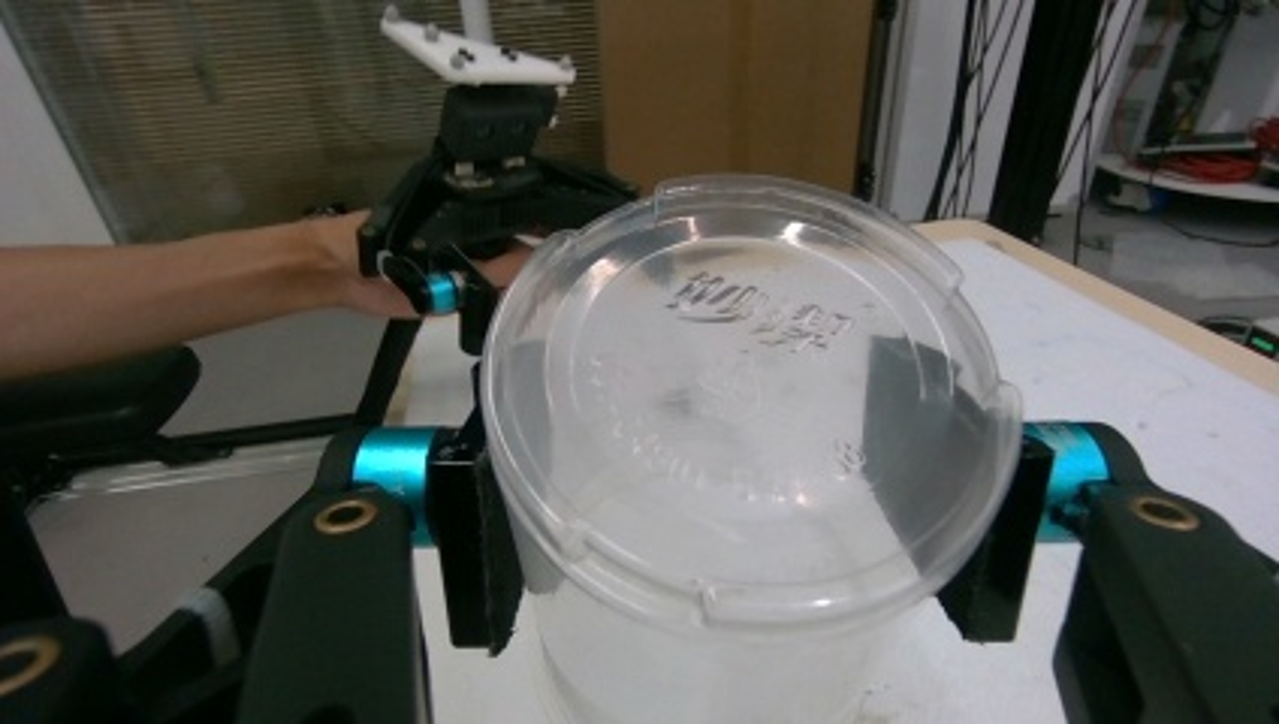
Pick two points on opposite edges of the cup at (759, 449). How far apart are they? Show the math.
Physical span ≈ 6.1 cm
Edges: (490, 449), (1018, 449)
Span in the image = 1018 − 490 = 528 px
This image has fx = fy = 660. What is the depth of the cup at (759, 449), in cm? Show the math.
Distance from the camera = focal length × physical span / span in the image = 660 × 6.1 / 528 = 7.6 cm
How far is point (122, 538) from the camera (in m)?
1.250
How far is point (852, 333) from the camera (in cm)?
8.6
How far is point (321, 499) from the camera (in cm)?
7.4
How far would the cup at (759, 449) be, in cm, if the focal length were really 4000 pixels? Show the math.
Distance from the camera = focal length × physical span / span in the image = 4000 × 6.1 / 528 = 46.2 cm
